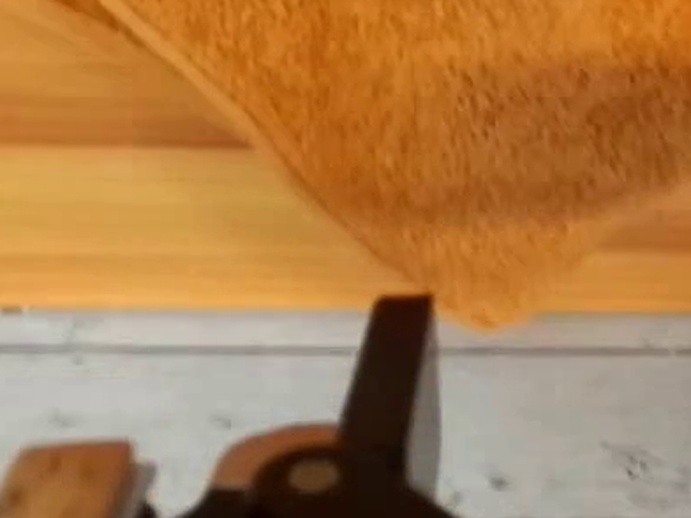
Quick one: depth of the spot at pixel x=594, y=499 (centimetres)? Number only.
27.1
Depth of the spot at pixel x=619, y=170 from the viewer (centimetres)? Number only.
26.3
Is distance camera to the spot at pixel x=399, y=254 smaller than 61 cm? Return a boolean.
true
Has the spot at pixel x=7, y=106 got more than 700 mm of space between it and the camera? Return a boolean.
false
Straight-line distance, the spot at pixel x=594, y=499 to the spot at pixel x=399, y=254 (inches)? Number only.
2.7
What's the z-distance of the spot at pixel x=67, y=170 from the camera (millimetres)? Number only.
304
